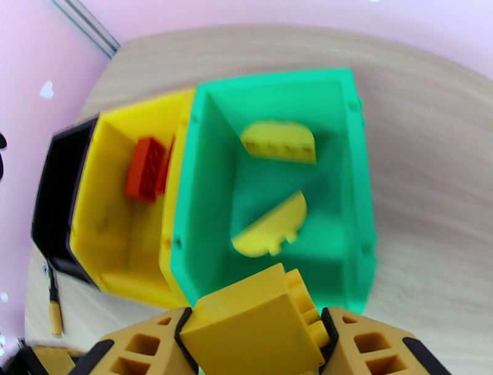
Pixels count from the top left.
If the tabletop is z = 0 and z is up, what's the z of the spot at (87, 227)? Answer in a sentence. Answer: Its height is 2.6 in.
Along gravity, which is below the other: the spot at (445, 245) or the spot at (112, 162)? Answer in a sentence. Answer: It's the spot at (445, 245).
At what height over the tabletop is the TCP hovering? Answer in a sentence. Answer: The drop is 4.8 in.
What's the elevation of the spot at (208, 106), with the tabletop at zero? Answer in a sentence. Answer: It's 2.8 in up.
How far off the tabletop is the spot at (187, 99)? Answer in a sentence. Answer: Its height is 3.1 in.
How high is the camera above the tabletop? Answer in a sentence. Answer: It's 8.6 in up.
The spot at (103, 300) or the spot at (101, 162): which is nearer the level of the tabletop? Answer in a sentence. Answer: The spot at (103, 300) is lower.
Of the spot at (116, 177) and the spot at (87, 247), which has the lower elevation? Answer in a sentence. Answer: The spot at (116, 177) is lower.
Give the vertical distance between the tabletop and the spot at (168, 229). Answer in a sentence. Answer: Its height is 3.1 in.
